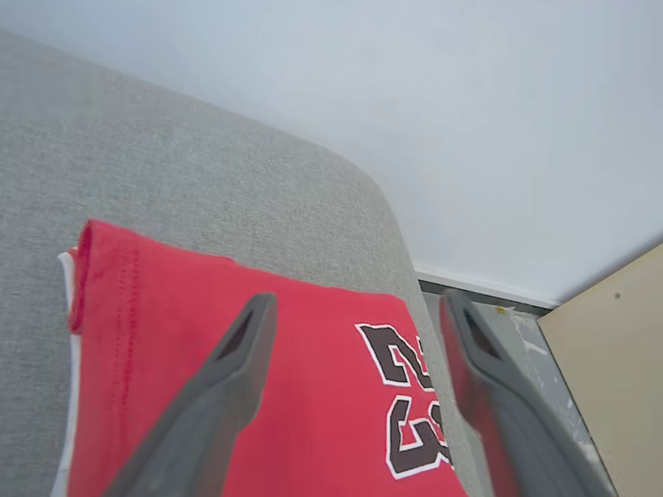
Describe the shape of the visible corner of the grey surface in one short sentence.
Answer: The corner of the grey surface is rounded.
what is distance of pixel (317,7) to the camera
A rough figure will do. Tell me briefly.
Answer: Around 44 centimeters.
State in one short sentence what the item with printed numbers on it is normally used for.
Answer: It is normally worn as clothing, often for sports.
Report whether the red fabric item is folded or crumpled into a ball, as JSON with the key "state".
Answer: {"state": "folded"}
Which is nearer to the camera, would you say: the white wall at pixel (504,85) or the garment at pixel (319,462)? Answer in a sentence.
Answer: The garment is closest.
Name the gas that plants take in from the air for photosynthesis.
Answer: Carbon dioxide
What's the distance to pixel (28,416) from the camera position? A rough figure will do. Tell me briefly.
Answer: 16 centimeters or so.
